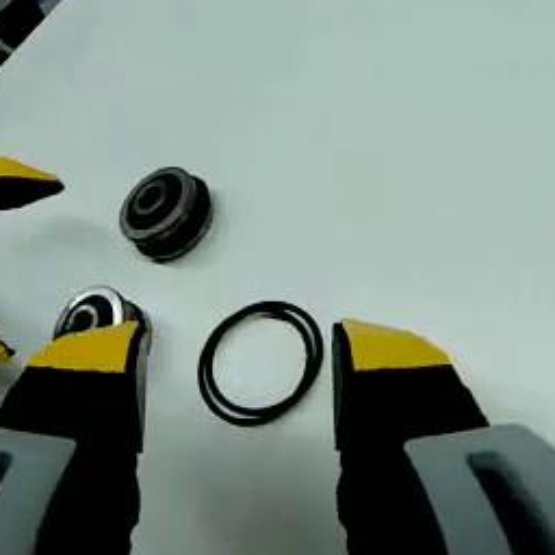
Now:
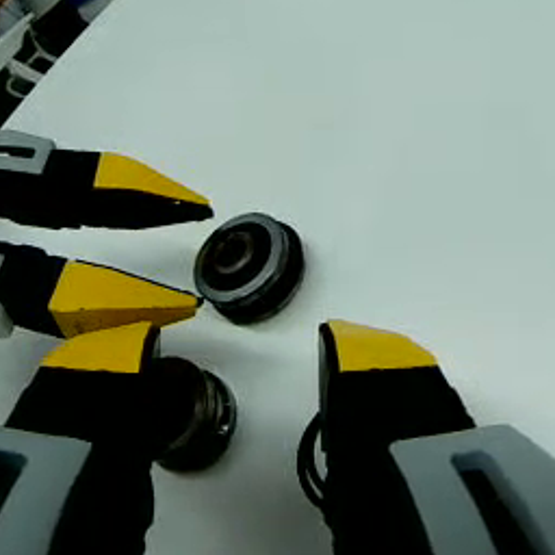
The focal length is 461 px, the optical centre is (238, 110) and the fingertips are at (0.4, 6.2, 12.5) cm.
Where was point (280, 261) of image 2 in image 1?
[187, 205]
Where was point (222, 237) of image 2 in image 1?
[143, 187]
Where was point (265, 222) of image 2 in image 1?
[180, 174]
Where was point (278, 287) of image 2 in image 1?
[186, 225]
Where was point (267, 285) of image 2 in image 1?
[177, 223]
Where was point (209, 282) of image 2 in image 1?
[130, 223]
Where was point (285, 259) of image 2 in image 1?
[191, 203]
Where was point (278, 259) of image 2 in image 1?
[186, 202]
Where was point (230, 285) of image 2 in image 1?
[146, 224]
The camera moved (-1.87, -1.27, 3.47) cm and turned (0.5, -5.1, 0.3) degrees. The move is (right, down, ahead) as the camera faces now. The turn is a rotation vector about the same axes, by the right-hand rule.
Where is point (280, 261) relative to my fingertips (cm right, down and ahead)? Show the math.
In image 1: (187, 205)
Lens distortion: too large to triangulate
Estimated depth ≈ 15.9 cm
Right of the camera ≈ 1.5 cm
Down from the camera ≈ 5.4 cm
From the fingertips = (right, down, depth) - fingertips = (1.5, 5.4, 15.9) - (0.4, 6.2, 12.5) = (1.1, -0.8, 3.4) cm
Between the fingers? no
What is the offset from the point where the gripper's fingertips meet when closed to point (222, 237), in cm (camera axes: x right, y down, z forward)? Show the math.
In image 1: (143, 187)
Lens distortion: small
Without the rotation = (143, 187) rotated by (-0.5, 5.1, -0.3) degrees = (185, 190)
Shift in y = 190 - 237 = -47 px
Pixels from centre = 190 - 110 = 80 px
Depth = (focal length * move down - pixels from centre * move ahead) / shift = (461 * (-1.27) - 80 * 3.47) / (-47) = (-585.47 - 277.6) / (-47) = -863.07 / (-47) = 18.4 cm
Right of the camera = (x - centre x) * depth / focal length = (222 - 238) * 18.4 / 461 = -0.6 cm
Down from the camera = (y - centre y) * depth / focal length = (237 - 110) * 18.4 / 461 = 5.1 cm
From the fingertips = (right, down, depth) - fingertips = (-0.6, 5.1, 18.4) - (0.4, 6.2, 12.5) = (-1.0, -1.1, 5.9) cm
Between the fingers? no
